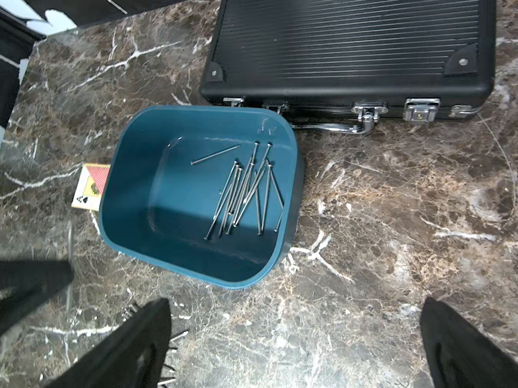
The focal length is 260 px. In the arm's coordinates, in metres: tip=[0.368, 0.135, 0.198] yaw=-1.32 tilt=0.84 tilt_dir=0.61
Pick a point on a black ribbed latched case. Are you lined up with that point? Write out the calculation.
Black ribbed latched case: at (354, 18)
Going straight down, the gripper lands at: (360, 273)
Error right in the picture ≈ 0.018 m (measured parallel to the ground, though from here the point appears left of the landing spot)
Error up in the picture ≈ 0.229 m
Picture right, in the arm's axes = (cos(yaw), sin(yaw)) = (cos(-1.32), sin(-1.32)) = (0.248, -0.969)
Picture up, in the arm's axes = (-sin(yaw), cos(yaw)) = (0.969, 0.248)
Move = error right · picture right + error up · picture up = 0.018 · (0.248, -0.969) + 0.229 · (0.969, 0.248) = (0.226, 0.039) m
New position = tip + move = (0.368, 0.135) + (0.226, 0.039) = (0.594, 0.174) m
Length of the move = √(0.226² + 0.039²) = 0.229 m
Lined up (within 0.02 m)? 0.229 ≥ 0.02, so no
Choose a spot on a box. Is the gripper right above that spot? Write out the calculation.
Box: at (135, 166)
Going straight down, the gripper lands at: (360, 273)
Error right in the picture ≈ -0.278 m
Error up in the picture ≈ 0.118 m
Picture right, in the arm's axes = (cos(yaw), sin(yaw)) = (cos(-1.32), sin(-1.32)) = (0.248, -0.969)
Picture up, in the arm's axes = (-sin(yaw), cos(yaw)) = (0.969, 0.248)
Move = error right · picture right + error up · picture up = -0.278 · (0.248, -0.969) + 0.118 · (0.969, 0.248) = (0.045, 0.299) m
New position = tip + move = (0.368, 0.135) + (0.045, 0.299) = (0.413, 0.434) m
Length of the move = √(0.045² + 0.299²) = 0.302 m
Lined up (within 0.02 m)? 0.302 ≥ 0.02, so no
